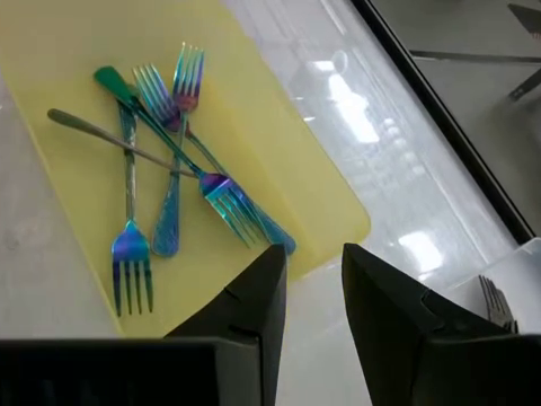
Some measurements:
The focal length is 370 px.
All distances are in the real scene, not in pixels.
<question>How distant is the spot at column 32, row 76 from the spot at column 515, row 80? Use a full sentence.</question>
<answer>From the spot at column 515, row 80 to the spot at column 32, row 76 it is 329.6 centimeters.</answer>
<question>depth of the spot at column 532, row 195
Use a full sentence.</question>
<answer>The range from the camera to the spot at column 532, row 195 is 203.5 centimeters.</answer>
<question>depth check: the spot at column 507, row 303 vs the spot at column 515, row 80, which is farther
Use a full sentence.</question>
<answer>Of the two, the spot at column 507, row 303 and the spot at column 515, row 80, the farther is the spot at column 515, row 80.</answer>
